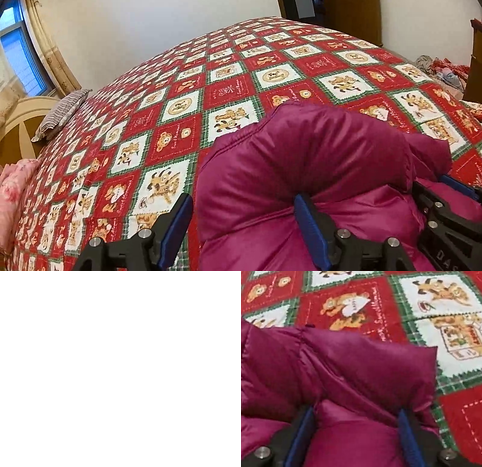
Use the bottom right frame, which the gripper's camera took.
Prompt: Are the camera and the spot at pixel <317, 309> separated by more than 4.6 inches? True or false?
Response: true

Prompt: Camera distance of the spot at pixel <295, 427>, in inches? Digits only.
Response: 4

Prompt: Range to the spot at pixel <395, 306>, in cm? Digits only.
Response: 19

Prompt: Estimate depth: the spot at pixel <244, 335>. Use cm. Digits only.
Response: 11

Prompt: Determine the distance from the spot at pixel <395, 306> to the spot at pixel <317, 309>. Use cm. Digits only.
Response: 8

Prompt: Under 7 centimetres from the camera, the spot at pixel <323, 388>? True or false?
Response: false

